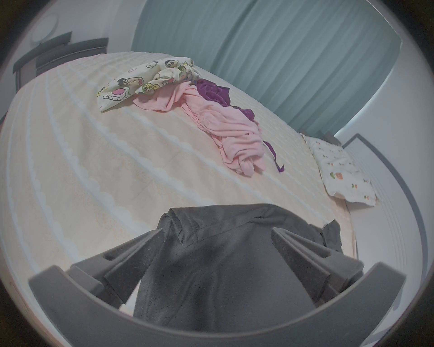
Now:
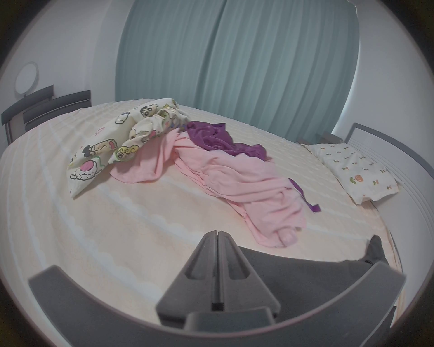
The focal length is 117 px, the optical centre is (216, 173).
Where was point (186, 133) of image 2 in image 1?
[195, 86]
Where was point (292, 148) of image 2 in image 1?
[288, 132]
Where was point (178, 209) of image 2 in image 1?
[177, 129]
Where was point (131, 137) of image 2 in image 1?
[155, 78]
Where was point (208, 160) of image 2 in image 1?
[205, 106]
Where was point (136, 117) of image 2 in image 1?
[161, 66]
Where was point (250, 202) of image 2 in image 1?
[226, 137]
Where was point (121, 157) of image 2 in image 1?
[145, 90]
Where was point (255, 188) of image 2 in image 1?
[231, 127]
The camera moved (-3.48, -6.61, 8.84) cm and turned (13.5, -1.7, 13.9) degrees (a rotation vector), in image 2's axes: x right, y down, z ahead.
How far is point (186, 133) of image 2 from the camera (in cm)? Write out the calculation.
Same point in image 1: (195, 86)
Lens distortion: too large to triangulate
Depth by eye ≈ 23.9 cm
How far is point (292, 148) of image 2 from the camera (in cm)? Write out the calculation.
Same point in image 1: (288, 132)
Lens distortion: too large to triangulate
Depth by eye ≈ 67.3 cm
